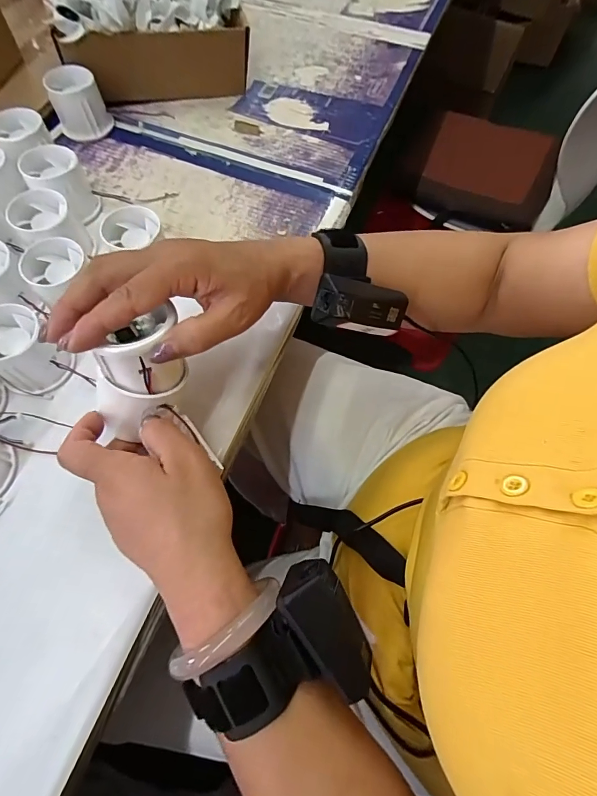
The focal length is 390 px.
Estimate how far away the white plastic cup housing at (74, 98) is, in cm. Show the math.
Edge pixels: (63, 65), (94, 140)
Real size ≈ 9.2 cm
Size in the image = √((94 − 63)² + (140 − 65)²) = 81 px
Depth = focal length × real size ÷ size in the image = 390 × 9.2 ÷ 81 = 44.3 cm
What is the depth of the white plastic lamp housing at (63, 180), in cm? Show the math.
Edge pixels: (20, 155), (101, 209)
Real size ≈ 9.4 cm
Size in the image = √((101 − 20)² + (209 − 155)²) = 97 px
Depth = focal length × real size ÷ size in the image = 390 × 9.4 ÷ 97 = 37.8 cm
